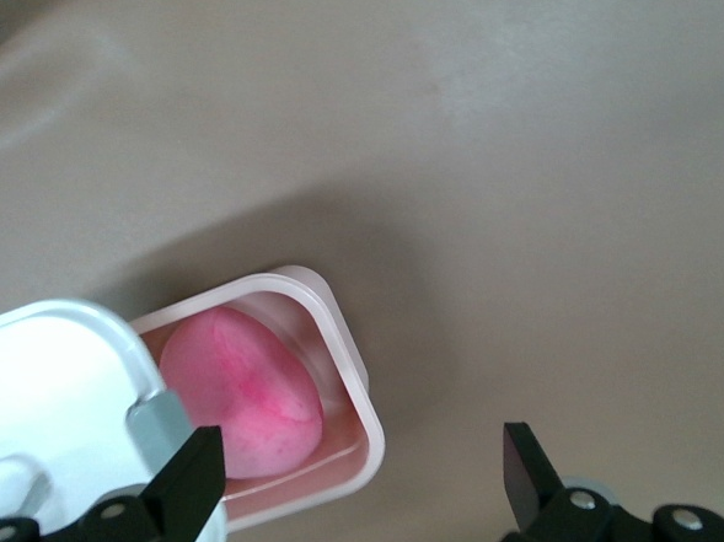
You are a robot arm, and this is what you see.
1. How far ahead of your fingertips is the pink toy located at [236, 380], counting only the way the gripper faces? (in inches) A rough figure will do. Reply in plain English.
Looking down the gripper's axis, the fingertips are behind the pink toy located at [236, 380] by 11 inches.
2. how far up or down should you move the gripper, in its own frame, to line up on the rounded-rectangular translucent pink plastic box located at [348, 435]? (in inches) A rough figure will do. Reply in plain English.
The gripper's vertical error to the rounded-rectangular translucent pink plastic box located at [348, 435], expressed in its own frame, is 7 inches down.
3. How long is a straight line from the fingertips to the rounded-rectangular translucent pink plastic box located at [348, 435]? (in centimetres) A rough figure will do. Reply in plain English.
The distance separating the rounded-rectangular translucent pink plastic box located at [348, 435] from the fingertips is 38 centimetres.
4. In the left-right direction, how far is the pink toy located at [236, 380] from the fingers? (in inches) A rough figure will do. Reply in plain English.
Taken left-right from the claw, the pink toy located at [236, 380] is located 6 inches left.
